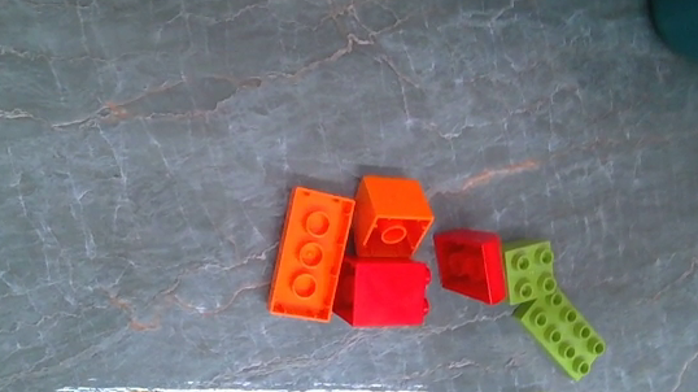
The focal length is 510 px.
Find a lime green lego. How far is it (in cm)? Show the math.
Pixel: (550, 317)
Endpoints: (545, 347), (580, 314)
Size in the image = sqrt((580 - 545)^2 + (347 - 314)^2) = 48 px
True size ≈ 2.9 cm
Distance = focal length * true size / size in the image = 510 * 2.9 / 48 = 30.8 cm
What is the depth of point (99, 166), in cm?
23.4
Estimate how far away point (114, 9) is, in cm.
23.1
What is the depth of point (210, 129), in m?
0.248
